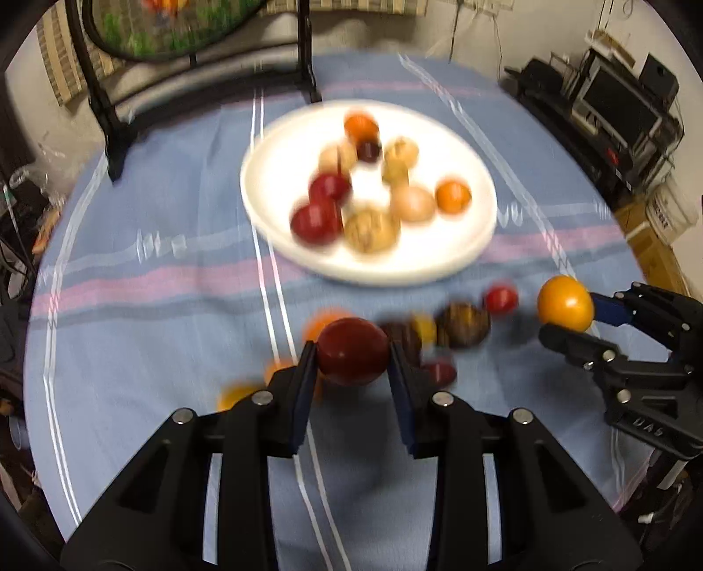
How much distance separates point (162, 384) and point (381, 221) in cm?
22.1

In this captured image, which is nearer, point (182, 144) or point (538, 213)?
point (538, 213)

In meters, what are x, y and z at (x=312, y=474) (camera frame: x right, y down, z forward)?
(-0.027, 0.137, 0.150)

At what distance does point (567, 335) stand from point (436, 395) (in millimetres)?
98

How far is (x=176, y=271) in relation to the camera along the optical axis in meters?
0.211

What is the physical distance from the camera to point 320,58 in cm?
43.3

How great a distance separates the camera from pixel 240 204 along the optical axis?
0.810 ft

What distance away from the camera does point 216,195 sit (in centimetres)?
25.2

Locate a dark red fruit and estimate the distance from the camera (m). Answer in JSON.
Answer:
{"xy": [353, 352], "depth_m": 0.105}

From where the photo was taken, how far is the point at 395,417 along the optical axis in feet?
0.572

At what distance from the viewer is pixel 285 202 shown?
242mm

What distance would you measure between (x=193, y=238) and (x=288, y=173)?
0.382ft

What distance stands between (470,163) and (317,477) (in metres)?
0.335

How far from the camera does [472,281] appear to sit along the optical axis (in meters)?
0.223

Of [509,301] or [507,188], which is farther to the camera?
[507,188]

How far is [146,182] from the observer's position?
10.45 inches

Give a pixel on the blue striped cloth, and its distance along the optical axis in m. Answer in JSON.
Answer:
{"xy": [145, 334], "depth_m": 0.183}

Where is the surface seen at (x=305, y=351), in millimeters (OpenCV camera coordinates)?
(-19, 30, 108)

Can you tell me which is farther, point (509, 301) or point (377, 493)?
point (509, 301)

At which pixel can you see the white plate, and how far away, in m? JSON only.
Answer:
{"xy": [477, 176], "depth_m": 0.259}
